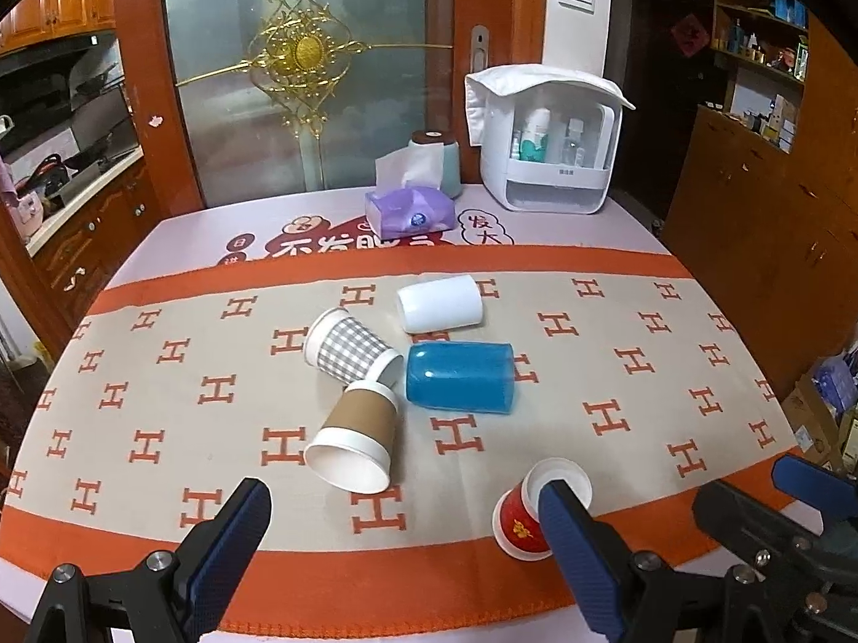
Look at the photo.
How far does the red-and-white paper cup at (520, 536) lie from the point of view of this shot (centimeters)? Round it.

27 cm

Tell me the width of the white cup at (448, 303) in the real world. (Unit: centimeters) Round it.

6 cm

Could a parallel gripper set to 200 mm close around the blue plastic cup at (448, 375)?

Yes

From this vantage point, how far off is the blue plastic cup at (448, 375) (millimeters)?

358 mm

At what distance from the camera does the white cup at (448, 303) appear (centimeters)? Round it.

43 cm

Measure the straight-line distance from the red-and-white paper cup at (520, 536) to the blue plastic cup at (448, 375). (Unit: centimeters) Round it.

16 cm

